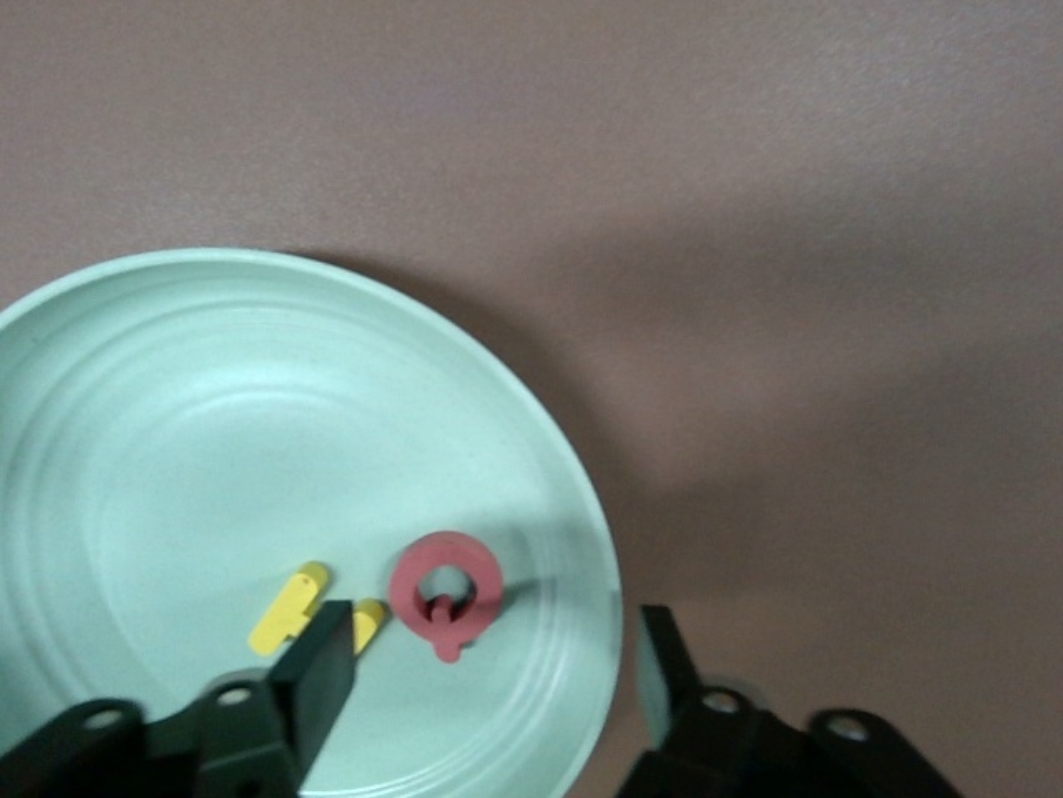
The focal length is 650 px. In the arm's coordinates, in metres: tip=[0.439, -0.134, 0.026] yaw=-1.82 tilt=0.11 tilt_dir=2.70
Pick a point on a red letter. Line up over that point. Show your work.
Red letter: at (445, 591)
Going straight down, the gripper lands at: (503, 602)
Error right in the image ≈ -0.018 m
Error up in the image ≈ 0.001 m
Image right, in the arm's axes = (cos(yaw), sin(yaw)) = (cos(-1.82), sin(-1.82)) = (-0.247, -0.969)
Image up, in the arm's axes = (-sin(yaw), cos(yaw)) = (0.969, -0.247)
Move = error right × image right + error up × image up = -0.018 × (-0.247, -0.969) + 0.001 × (0.969, -0.247) = (0.005, 0.017) m
New position = tip + move = (0.439, -0.134) + (0.005, 0.017) = (0.444, -0.117) m
Length of the move = √(0.005² + 0.017²) = 0.018 m
Lined up to begin with (within 0.02 m)? 0.018 < 0.02, so yes
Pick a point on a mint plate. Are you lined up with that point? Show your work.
Mint plate: at (233, 416)
Going straight down, the gripper lands at: (503, 602)
Error right in the image ≈ -0.078 m
Error up in the image ≈ 0.054 m
Image right, in the arm's axes = (cos(yaw), sin(yaw)) = (cos(-1.82), sin(-1.82)) = (-0.247, -0.969)
Image up, in the arm's axes = (-sin(yaw), cos(yaw)) = (0.969, -0.247)
Move = error right × image right + error up × image up = -0.078 × (-0.247, -0.969) + 0.054 × (0.969, -0.247) = (0.072, 0.062) m
New position = tip + move = (0.439, -0.134) + (0.072, 0.062) = (0.511, -0.072) m
Length of the move = √(0.072² + 0.062²) = 0.095 m
Lined up (within 0.02 m)? 0.095 ≥ 0.02, so no
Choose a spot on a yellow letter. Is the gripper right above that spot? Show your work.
Yellow letter: at (296, 607)
Going straight down, the gripper lands at: (503, 602)
Error right in the image ≈ -0.062 m
Error up in the image ≈ -0.001 m
Image right, in the arm's axes = (cos(yaw), sin(yaw)) = (cos(-1.82), sin(-1.82)) = (-0.247, -0.969)
Image up, in the arm's axes = (-sin(yaw), cos(yaw)) = (0.969, -0.247)
Move = error right × image right + error up × image up = -0.062 × (-0.247, -0.969) + (-0.001) × (0.969, -0.247) = (0.014, 0.060) m
New position = tip + move = (0.439, -0.134) + (0.014, 0.060) = (0.453, -0.074) m
Length of the move = √(0.014² + 0.060²) = 0.062 m
Lined up (within 0.02 m)? 0.062 ≥ 0.02, so no
